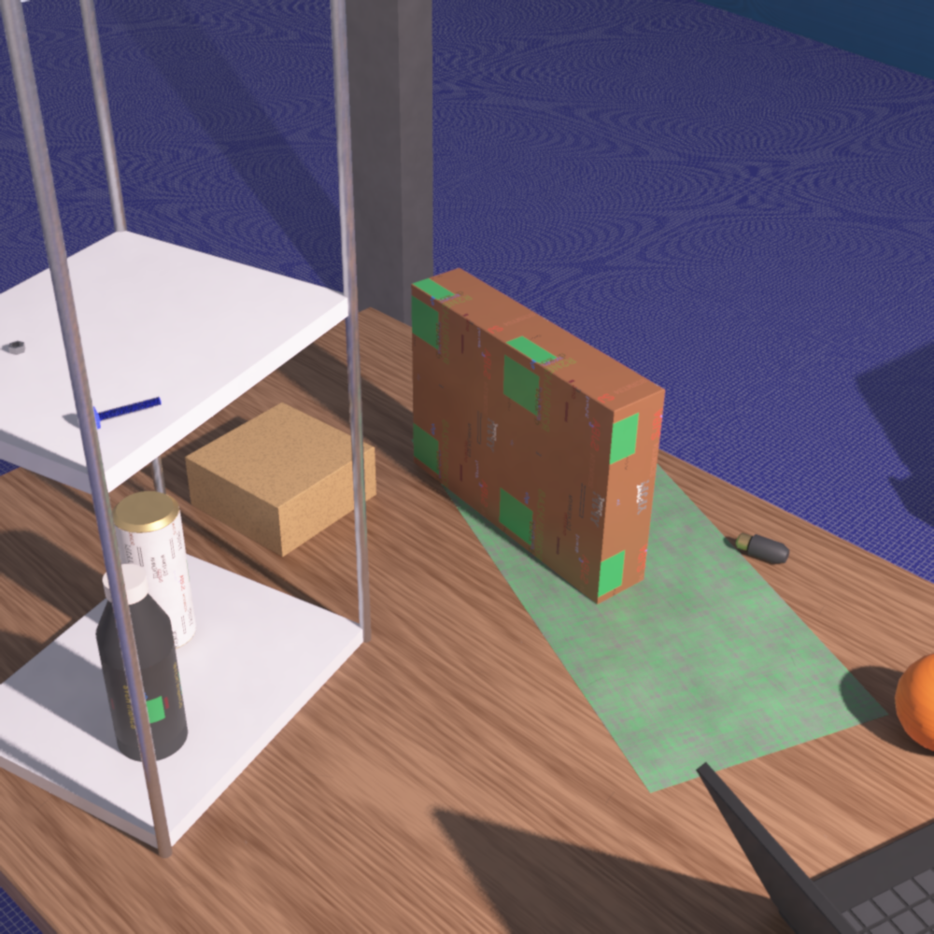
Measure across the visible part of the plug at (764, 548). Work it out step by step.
Real size ≈ 4.9 cm
Edges: (737, 539), (787, 556)
Size in the image = √((787 − 737)² + (556 − 539)²) = 53 px
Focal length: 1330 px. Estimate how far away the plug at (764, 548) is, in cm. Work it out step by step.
Distance = focal length × real size / size in the image = 1330 × 4.9 / 53 = 123.0 cm
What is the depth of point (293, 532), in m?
1.238
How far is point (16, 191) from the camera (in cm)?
376.9
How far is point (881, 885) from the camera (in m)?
0.929
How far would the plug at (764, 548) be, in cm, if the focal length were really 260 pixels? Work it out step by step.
Distance = focal length × real size / size in the image = 260 × 4.9 / 53 = 24.0 cm
